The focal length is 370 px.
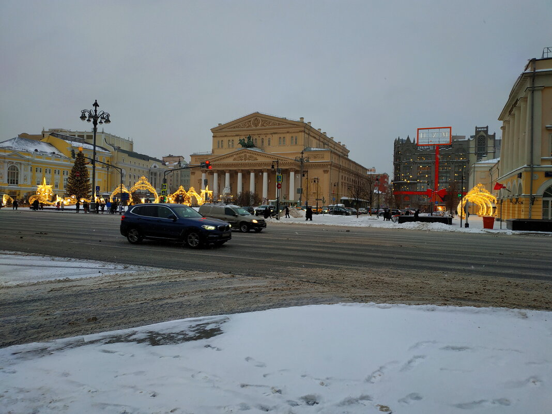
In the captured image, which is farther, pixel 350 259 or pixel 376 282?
pixel 350 259

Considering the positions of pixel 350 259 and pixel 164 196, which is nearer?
pixel 350 259

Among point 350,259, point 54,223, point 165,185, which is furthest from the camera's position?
point 165,185

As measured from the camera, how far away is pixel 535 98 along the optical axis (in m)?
35.8

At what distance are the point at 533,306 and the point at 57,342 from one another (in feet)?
22.8

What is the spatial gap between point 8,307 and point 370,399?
231 inches

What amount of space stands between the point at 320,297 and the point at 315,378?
3263 mm

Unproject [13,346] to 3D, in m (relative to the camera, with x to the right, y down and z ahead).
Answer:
(-2.94, 1.56, 4.16)

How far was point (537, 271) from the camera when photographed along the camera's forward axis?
994cm

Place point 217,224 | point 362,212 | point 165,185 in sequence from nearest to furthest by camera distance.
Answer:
point 217,224 < point 165,185 < point 362,212

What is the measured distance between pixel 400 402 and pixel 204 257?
30.1 ft

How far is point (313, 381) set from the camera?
3.21 m

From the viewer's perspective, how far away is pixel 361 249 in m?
14.4

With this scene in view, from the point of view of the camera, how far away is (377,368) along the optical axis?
11.3 ft

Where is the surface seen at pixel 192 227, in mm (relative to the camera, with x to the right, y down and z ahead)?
(-3102, 745, 13742)

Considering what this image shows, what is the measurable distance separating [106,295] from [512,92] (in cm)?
4872

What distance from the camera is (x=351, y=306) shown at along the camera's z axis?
5.59m

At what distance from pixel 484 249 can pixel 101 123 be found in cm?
3549

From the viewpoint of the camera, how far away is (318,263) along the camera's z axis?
34.6ft

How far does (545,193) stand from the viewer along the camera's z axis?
3481 cm

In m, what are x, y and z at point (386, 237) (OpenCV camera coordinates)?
(6.21, 1.72, 20.95)

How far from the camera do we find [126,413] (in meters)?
2.78
